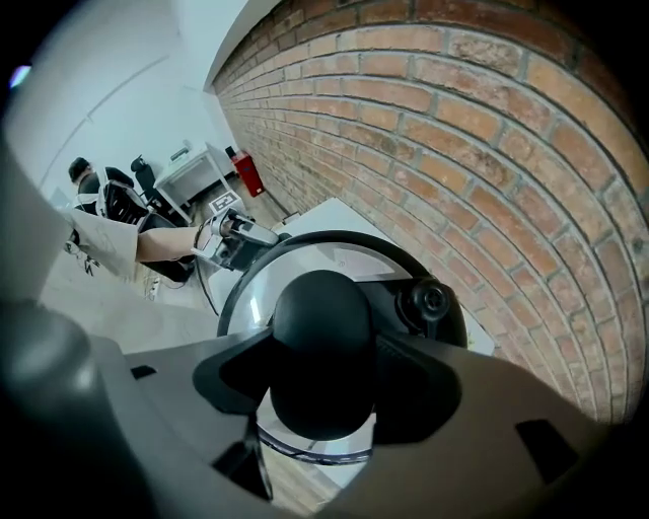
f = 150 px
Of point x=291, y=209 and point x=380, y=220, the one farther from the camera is point x=291, y=209.
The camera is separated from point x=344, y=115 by 32 centimetres.
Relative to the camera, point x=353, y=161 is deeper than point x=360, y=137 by 8 centimetres.
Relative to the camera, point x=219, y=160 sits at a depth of 190 centimetres.
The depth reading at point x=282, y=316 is 9 centimetres.
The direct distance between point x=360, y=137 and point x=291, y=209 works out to 106 centimetres.
